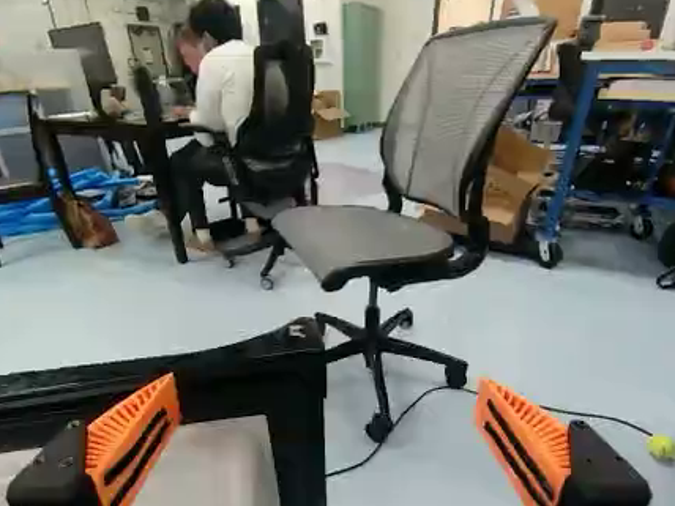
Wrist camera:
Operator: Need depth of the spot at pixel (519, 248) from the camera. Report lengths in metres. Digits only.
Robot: 2.28
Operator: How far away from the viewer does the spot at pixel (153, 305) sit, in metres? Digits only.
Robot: 1.81
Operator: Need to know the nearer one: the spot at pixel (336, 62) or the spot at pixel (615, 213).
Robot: spot at pixel (615, 213)
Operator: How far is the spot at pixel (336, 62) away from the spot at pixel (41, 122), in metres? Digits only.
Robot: 4.95
